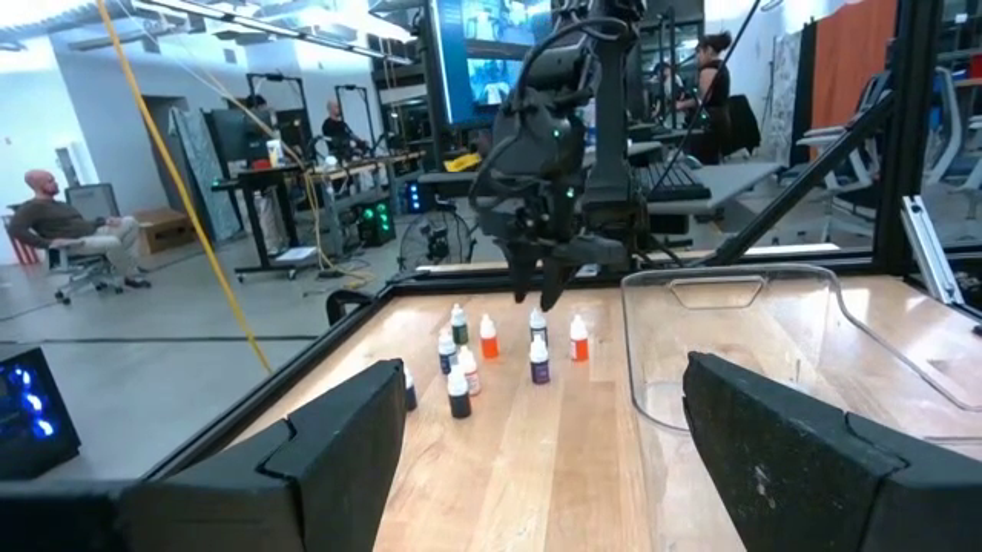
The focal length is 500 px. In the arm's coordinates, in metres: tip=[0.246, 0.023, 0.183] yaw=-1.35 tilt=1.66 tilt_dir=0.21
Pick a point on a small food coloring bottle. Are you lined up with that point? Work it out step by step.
Small food coloring bottle: at (540, 351)
Spot straight below the gripper: below the picture
Error right in the picture: about 0.017 m
Error up in the picture: about 0.359 m
Picture right, in the arm's axes = (cos(yaw), sin(yaw)) = (cos(-1.35), sin(-1.35)) = (0.219, -0.976)
Picture up, in the arm's axes = (-sin(yaw), cos(yaw)) = (0.976, 0.219)
Move = error right * picture right + error up * picture up = 0.017 * (0.219, -0.976) + 0.359 * (0.976, 0.219) = (0.354, 0.062) m
Target = tip + move = (0.246, 0.023) + (0.354, 0.062) = (0.600, 0.085) m
Length of the move = sqrt(0.354^2 + 0.062^2) = 0.359 m
Lined up (within 0.02 m)? 0.359 >= 0.02, so no
